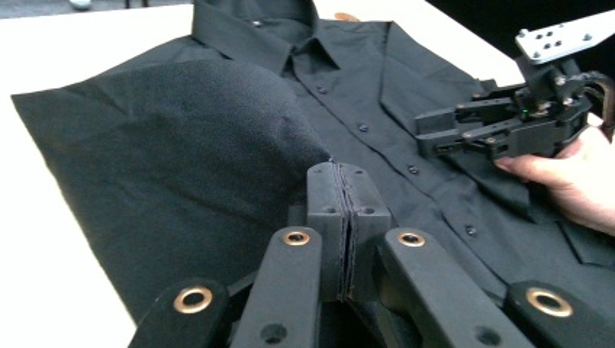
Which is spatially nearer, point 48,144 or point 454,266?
point 454,266

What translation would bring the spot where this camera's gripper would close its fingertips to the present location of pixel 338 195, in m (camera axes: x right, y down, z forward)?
(0.000, -0.001, -0.020)

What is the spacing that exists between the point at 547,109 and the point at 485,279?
0.501ft

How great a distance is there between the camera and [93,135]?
0.748ft

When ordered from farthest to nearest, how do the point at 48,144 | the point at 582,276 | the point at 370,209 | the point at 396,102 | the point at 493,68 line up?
the point at 493,68 > the point at 396,102 > the point at 582,276 > the point at 48,144 > the point at 370,209

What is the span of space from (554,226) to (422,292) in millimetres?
352

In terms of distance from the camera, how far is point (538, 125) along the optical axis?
10.32 inches

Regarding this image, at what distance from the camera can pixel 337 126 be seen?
32.7 centimetres

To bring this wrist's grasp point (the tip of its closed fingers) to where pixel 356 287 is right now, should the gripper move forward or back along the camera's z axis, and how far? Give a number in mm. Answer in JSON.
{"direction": "back", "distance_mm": 25}

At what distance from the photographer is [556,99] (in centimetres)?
25.5

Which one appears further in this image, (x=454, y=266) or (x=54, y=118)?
(x=54, y=118)

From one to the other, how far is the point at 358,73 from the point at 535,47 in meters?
0.20

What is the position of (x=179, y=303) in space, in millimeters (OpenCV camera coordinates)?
(-22, 23, 55)

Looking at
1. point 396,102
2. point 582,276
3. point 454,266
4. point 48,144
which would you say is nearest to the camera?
point 454,266

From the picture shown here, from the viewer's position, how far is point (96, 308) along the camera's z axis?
0.600ft

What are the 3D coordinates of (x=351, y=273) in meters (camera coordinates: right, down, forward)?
(0.012, 0.028, 0.088)

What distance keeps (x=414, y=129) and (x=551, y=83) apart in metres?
0.13

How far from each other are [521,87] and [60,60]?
0.44 metres

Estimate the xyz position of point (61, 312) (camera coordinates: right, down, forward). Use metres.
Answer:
(-0.140, 0.079, 0.177)

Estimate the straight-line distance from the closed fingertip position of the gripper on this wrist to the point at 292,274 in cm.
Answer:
5.6

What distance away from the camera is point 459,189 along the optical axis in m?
0.30

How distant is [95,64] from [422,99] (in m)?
0.36

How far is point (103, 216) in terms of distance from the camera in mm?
212

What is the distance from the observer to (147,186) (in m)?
0.22

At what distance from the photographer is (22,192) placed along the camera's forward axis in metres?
0.21

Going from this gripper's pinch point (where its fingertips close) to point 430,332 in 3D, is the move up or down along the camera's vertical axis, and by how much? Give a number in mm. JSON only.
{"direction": "down", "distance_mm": 19}

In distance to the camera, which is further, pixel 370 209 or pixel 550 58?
pixel 550 58
